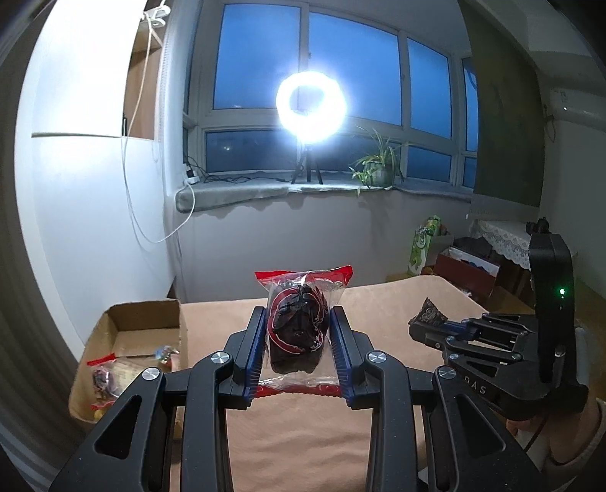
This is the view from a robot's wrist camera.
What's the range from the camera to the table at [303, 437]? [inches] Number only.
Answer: 8.6
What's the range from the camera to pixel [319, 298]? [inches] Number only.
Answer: 4.4
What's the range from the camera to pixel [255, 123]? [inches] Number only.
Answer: 55.0
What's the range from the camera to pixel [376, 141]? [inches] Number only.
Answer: 66.5
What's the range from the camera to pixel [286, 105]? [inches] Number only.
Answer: 31.4
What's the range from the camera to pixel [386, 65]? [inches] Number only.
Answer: 58.1
